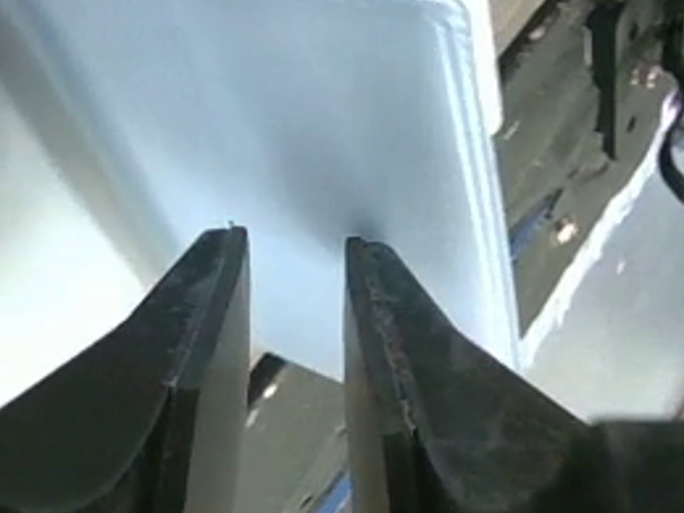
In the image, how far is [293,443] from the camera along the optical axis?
0.271m

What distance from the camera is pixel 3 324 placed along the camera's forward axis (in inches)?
6.28

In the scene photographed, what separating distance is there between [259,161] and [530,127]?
0.620 ft

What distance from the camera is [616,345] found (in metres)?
0.488

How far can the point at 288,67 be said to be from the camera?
4.87 inches

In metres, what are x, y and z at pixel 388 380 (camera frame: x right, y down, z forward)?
(0.004, 0.010, 0.095)

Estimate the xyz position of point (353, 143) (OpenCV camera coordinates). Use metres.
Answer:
(0.001, -0.013, 0.128)

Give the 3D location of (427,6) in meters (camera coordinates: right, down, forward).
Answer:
(0.008, -0.024, 0.109)

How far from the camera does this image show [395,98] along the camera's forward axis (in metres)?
0.119

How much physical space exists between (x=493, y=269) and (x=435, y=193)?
0.017m

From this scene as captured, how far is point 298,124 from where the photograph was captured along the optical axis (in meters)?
0.130

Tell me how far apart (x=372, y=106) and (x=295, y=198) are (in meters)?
0.023

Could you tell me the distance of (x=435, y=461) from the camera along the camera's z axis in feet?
0.240

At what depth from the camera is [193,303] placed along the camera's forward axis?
0.374 feet

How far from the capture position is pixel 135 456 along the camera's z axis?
75 mm
